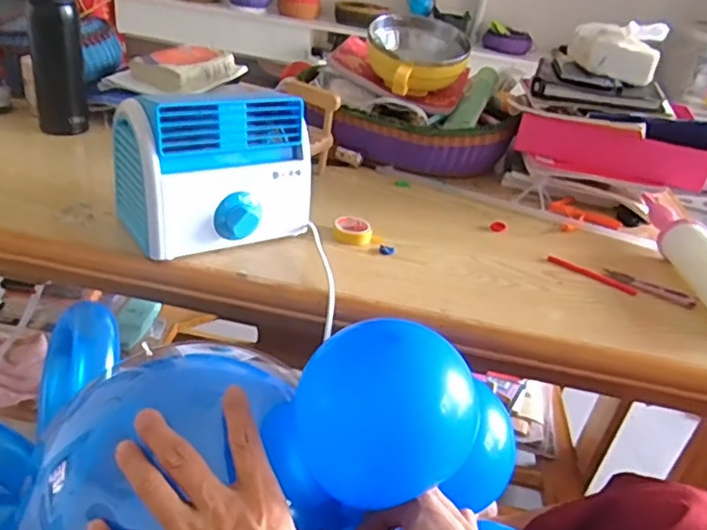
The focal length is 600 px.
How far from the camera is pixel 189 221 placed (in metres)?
0.61

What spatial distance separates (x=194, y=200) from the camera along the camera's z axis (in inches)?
23.87

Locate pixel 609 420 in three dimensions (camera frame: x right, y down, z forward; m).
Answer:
(0.413, 0.253, 0.985)

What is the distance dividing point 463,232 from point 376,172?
0.620ft

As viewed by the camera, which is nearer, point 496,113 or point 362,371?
point 362,371

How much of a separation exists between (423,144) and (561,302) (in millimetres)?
321

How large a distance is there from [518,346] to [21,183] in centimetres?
60.0

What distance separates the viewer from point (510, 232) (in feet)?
2.58

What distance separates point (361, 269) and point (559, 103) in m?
0.41

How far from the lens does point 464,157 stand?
883 millimetres

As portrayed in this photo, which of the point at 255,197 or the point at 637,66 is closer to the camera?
the point at 255,197

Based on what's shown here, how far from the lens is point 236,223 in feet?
2.04

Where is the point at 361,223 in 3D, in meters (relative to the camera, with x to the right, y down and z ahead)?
(0.009, -0.049, 0.721)

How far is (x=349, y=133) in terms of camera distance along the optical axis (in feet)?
2.93

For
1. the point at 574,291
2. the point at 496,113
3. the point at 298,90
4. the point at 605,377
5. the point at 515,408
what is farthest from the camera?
the point at 515,408

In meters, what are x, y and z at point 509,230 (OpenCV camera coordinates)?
(0.202, -0.045, 0.791)

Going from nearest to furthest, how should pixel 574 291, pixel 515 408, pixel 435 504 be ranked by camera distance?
pixel 435 504 → pixel 574 291 → pixel 515 408

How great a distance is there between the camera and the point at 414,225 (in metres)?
0.77

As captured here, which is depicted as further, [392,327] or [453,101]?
[453,101]

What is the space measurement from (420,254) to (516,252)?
0.421ft

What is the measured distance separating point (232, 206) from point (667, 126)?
0.59 m

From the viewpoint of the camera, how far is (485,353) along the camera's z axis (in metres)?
0.60

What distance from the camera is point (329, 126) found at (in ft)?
2.72
